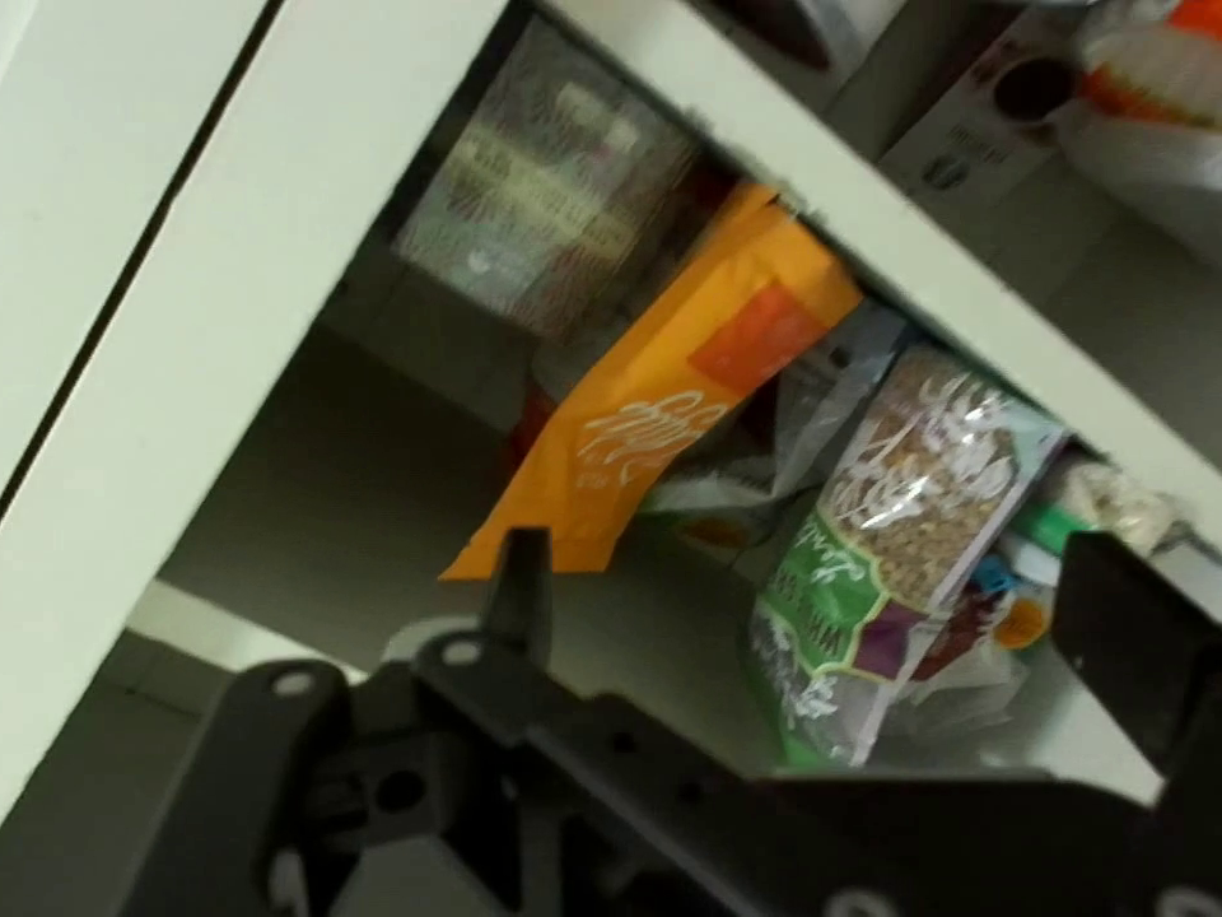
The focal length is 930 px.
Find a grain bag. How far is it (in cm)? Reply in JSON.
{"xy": [892, 510], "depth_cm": 38.3}
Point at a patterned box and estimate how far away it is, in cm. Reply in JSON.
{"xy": [550, 178], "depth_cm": 32.8}
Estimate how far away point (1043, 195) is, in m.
0.572
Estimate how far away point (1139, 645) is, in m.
0.133
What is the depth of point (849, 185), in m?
0.288
